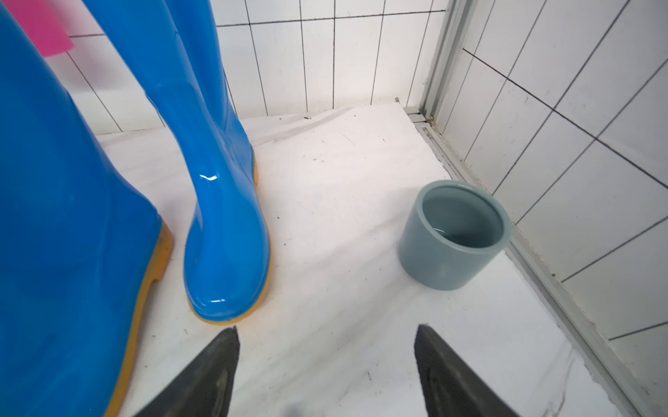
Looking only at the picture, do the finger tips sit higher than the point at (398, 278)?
no
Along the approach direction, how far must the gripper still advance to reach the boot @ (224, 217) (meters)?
0.120 m
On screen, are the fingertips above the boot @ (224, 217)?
no
